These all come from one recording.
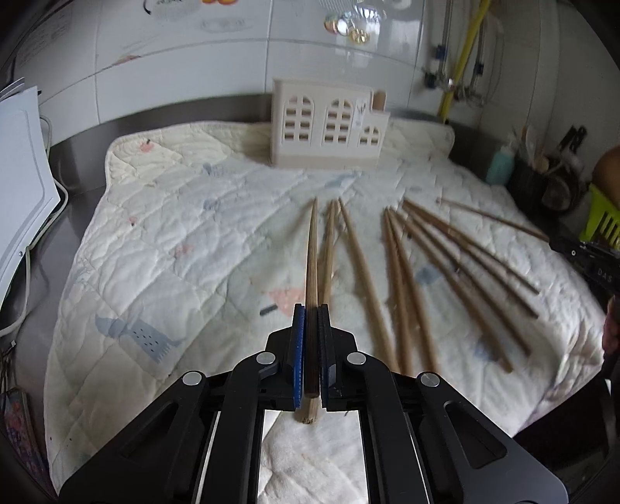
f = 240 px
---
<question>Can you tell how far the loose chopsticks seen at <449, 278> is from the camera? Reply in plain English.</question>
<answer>Around 209 mm.</answer>
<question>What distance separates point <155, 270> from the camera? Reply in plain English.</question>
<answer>Around 183 mm.</answer>
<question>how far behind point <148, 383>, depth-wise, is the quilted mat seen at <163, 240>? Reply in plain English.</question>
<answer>That's about 101 mm.</answer>
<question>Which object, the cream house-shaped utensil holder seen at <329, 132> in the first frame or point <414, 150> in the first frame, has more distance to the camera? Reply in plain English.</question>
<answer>Point <414, 150> in the first frame is deeper.</answer>
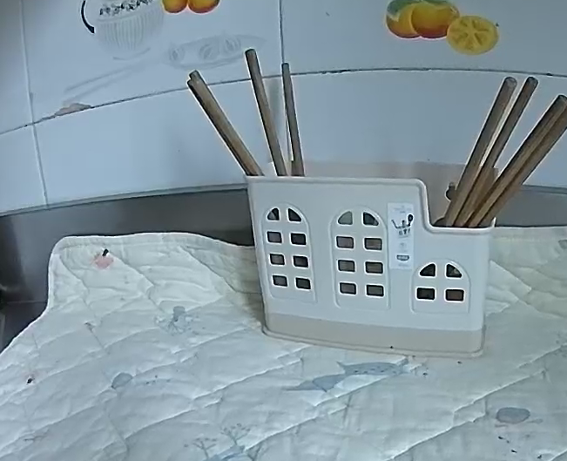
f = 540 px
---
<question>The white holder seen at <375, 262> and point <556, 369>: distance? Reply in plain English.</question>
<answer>Straight line: 163 mm.</answer>
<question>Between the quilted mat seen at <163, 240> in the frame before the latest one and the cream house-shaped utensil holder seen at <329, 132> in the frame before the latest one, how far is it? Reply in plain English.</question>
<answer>About 277 mm, straight-line.</answer>
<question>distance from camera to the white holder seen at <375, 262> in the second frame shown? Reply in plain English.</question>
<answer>It's 405 mm away.</answer>
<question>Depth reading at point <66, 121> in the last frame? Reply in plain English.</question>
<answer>Point <66, 121> in the last frame sits about 608 mm away.</answer>
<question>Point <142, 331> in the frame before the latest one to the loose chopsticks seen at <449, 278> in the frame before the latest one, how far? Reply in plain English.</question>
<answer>It's about 274 mm.</answer>
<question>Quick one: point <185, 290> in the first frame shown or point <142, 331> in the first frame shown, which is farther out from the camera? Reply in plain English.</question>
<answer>Point <185, 290> in the first frame shown is the more distant one.</answer>
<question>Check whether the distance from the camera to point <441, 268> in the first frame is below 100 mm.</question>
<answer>No.</answer>
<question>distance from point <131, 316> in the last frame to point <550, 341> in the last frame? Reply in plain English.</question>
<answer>410 mm</answer>
